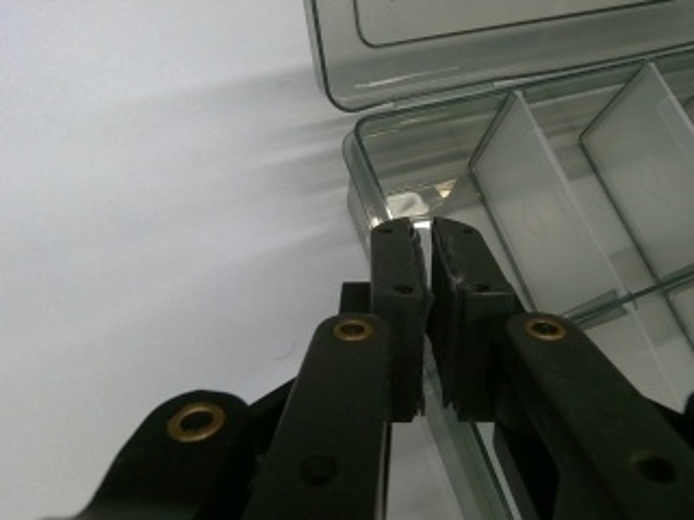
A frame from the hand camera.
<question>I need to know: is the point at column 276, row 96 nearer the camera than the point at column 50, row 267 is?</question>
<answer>No.</answer>
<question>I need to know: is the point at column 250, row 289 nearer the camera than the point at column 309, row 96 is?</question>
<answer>Yes.</answer>
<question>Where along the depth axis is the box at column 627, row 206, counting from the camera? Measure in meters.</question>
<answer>0.157 m.</answer>
